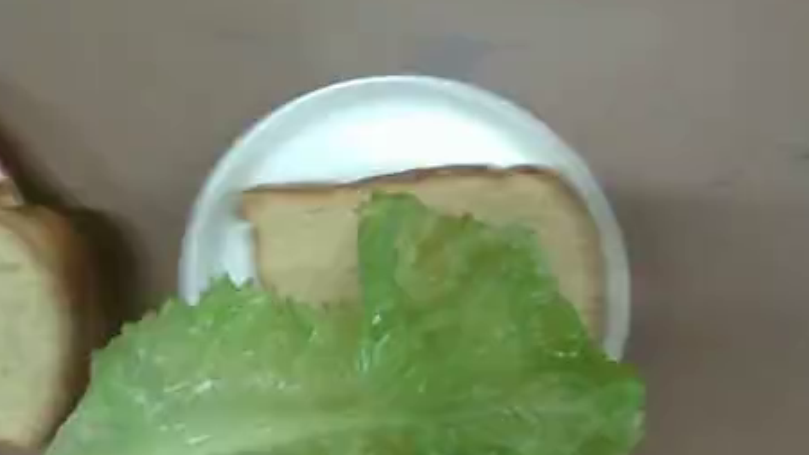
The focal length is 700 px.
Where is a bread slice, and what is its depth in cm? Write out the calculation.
Location: (11, 319)
Edges: (11, 187), (11, 443)
Size in pixels = 443 - 187 = 256 px
Actual size ≈ 10.1 cm
Depth = focal length · actual size / size in pixels = 700 · 10.1 / 256 = 27.6 cm
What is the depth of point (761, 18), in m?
0.28
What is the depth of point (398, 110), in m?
0.28
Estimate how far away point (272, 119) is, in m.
0.27
